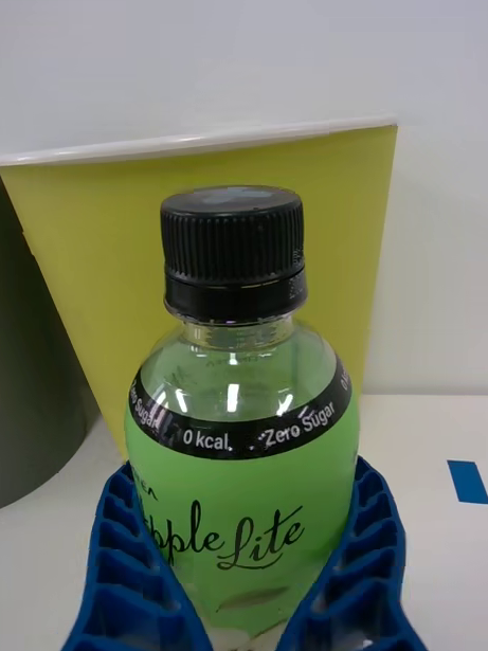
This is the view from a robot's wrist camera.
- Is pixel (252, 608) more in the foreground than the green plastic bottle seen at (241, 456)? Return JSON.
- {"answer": false}
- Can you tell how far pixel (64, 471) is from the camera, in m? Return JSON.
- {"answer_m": 0.325}
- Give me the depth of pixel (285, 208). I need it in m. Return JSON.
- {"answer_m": 0.085}
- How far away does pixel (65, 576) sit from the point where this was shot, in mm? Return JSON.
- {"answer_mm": 244}
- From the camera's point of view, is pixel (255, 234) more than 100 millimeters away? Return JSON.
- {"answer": false}
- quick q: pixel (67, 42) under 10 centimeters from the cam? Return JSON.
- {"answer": false}
